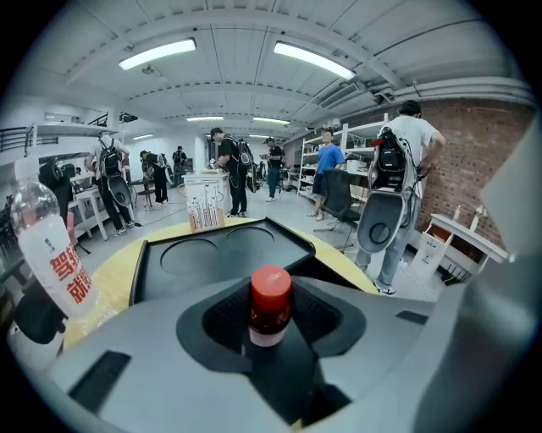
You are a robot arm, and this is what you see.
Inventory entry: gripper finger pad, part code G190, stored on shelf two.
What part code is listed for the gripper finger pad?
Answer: G190
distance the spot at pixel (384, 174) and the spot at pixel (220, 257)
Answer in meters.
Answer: 1.13 m
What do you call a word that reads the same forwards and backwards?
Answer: A palindrome
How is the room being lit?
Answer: Long, bright white light fixtures on the ceiling light the room.
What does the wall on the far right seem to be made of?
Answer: It seems to be made of reddish-brown brick.
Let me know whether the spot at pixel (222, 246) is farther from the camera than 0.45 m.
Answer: no
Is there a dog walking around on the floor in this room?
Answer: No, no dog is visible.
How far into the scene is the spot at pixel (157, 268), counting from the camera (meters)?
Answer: 0.12 m
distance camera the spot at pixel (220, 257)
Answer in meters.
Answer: 0.17 m
